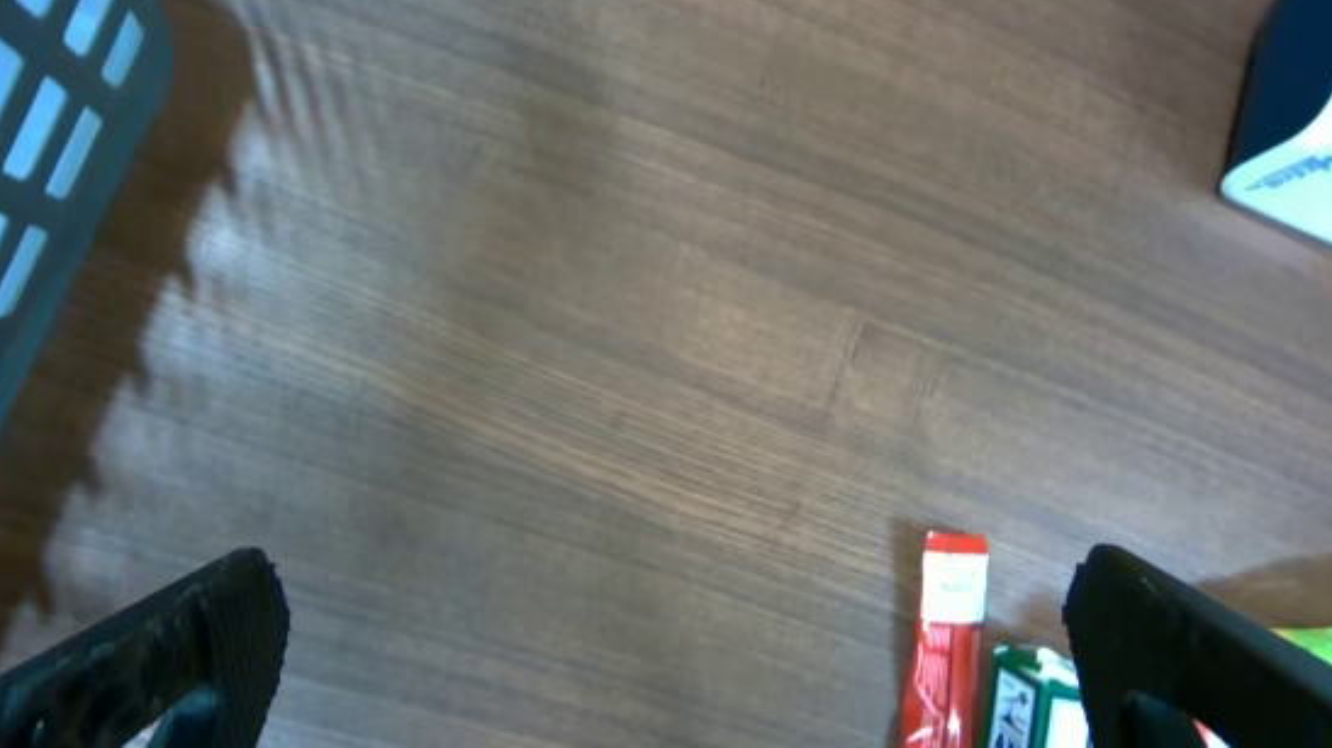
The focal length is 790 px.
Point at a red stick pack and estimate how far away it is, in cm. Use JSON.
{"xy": [941, 683], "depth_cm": 29.9}
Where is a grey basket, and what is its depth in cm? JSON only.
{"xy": [32, 30], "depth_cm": 19.0}
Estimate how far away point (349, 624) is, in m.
0.271
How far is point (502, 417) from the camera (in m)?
0.289
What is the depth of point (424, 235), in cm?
29.3
